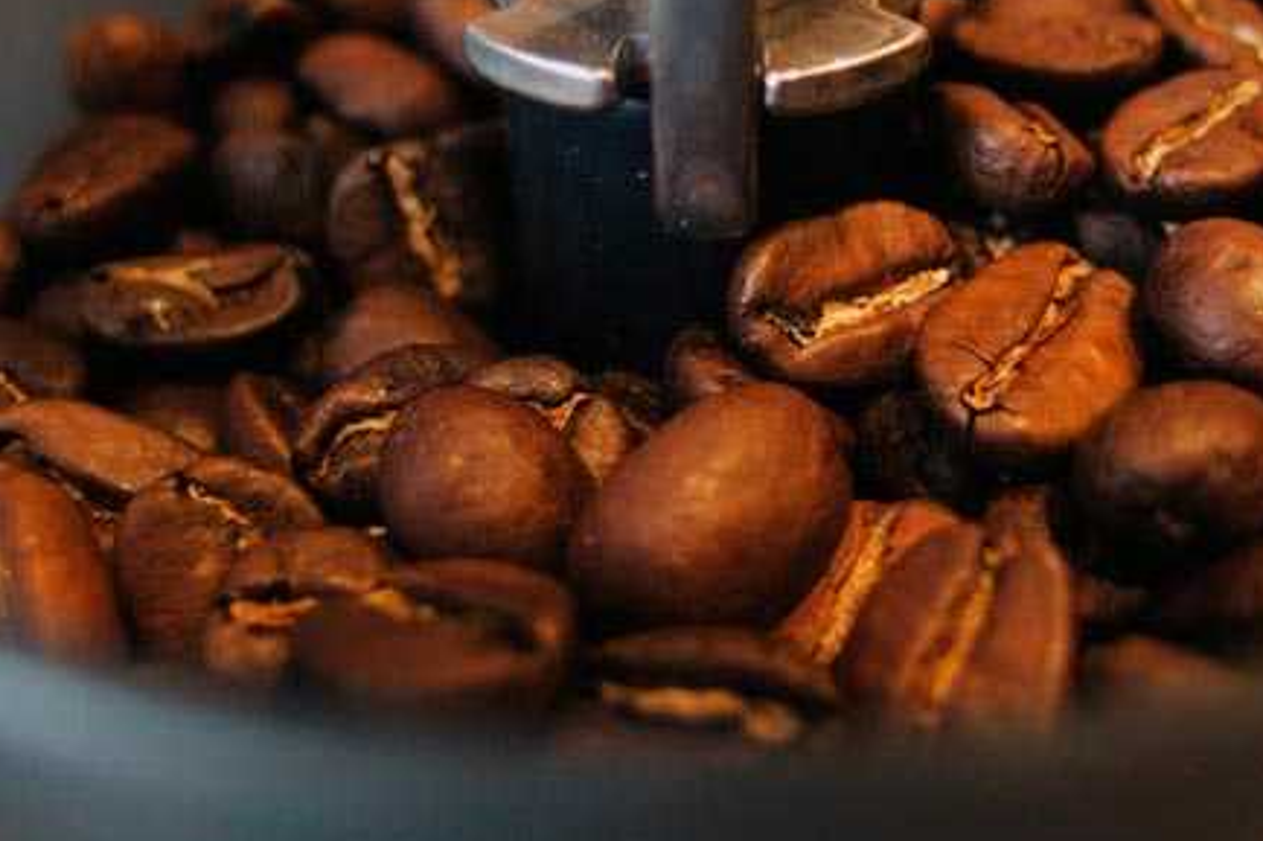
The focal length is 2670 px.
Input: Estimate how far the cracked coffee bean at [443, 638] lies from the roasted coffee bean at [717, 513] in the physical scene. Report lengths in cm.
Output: 1.4cm
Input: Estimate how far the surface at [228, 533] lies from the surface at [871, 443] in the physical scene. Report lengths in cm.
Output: 2.8cm
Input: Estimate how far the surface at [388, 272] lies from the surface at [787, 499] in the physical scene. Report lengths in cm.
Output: 3.5cm
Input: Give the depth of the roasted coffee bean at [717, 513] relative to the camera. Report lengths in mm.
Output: 103mm
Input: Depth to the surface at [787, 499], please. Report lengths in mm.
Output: 105mm
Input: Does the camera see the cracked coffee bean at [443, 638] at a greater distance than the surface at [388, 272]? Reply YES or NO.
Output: NO
